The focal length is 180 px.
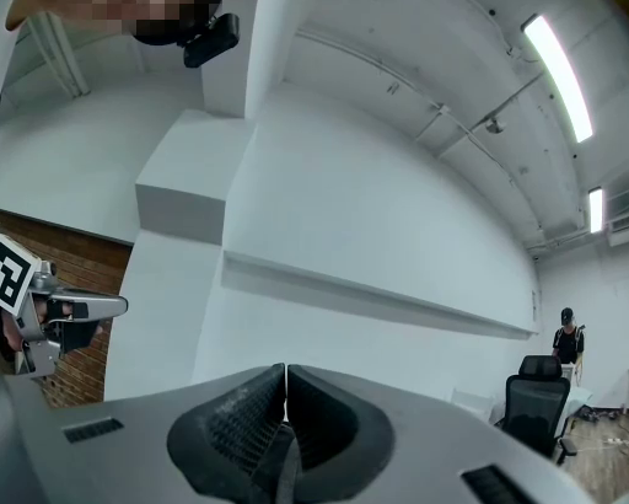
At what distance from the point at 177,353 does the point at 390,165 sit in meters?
1.82

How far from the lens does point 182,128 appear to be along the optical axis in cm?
68.7

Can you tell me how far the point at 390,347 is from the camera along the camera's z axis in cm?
112.6

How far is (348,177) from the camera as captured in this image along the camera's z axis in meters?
1.20

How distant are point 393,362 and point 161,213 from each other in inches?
61.77

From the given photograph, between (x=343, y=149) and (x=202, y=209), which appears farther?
(x=343, y=149)

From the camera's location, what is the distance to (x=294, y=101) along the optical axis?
1.30 metres

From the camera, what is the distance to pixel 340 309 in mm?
1063

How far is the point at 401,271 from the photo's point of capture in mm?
1123

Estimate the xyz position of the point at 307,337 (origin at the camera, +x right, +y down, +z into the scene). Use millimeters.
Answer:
(-28, 460, 943)

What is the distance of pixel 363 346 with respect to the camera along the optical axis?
1.05 metres

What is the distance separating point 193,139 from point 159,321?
0.82 meters

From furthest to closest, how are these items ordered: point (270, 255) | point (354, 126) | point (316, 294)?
1. point (354, 126)
2. point (316, 294)
3. point (270, 255)

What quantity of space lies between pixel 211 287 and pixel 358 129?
160.8 centimetres

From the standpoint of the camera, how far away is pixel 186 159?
64.5cm

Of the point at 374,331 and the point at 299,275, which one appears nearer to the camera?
the point at 299,275

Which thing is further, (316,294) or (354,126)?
(354,126)

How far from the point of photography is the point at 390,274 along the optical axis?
3.540ft

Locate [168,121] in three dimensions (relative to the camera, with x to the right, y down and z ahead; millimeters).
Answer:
(-929, -919, 897)

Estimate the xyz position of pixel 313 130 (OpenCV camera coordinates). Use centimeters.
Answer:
(1.6, -87.0, 123.9)

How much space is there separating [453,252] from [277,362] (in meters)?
1.60

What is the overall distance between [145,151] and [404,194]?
1.78 meters

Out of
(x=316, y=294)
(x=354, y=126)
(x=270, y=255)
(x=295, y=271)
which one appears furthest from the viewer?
(x=354, y=126)
